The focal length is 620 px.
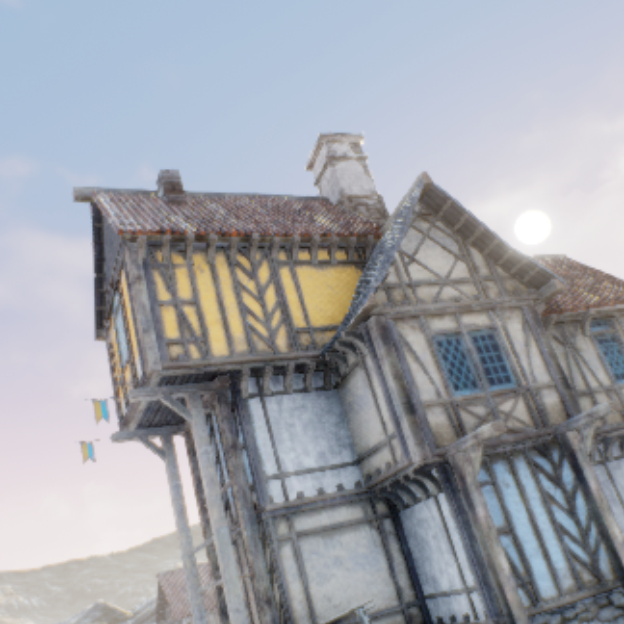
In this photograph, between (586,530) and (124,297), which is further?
(124,297)

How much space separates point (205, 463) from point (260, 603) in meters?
2.87

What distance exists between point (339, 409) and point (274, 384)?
1623 mm

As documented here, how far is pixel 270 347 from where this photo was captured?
13.2 m

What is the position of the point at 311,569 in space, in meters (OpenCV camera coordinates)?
(-0.04, 5.03, 11.77)

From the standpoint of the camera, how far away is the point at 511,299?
13.9 m

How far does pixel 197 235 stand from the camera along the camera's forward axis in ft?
44.1

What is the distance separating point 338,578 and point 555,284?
7.75m

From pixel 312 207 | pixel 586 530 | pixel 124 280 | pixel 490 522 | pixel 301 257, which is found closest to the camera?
pixel 490 522

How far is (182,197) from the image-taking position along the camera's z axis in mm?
16095

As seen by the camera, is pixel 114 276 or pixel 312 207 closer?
pixel 114 276

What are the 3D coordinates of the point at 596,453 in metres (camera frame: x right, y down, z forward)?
(6.74, 3.40, 14.89)

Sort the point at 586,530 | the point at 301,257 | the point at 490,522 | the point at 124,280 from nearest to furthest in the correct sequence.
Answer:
the point at 490,522 → the point at 586,530 → the point at 124,280 → the point at 301,257

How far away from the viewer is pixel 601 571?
11590 mm

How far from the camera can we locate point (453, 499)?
37.0 ft

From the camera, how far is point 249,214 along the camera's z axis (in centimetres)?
1587

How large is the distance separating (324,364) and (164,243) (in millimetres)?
4391

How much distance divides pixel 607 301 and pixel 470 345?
544 cm

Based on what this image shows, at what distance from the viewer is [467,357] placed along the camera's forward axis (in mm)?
12764

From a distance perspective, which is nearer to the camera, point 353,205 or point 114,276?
point 114,276

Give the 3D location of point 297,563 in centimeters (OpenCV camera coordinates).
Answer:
(-30, 490, 1172)

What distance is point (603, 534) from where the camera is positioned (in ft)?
37.8

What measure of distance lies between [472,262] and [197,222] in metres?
6.32
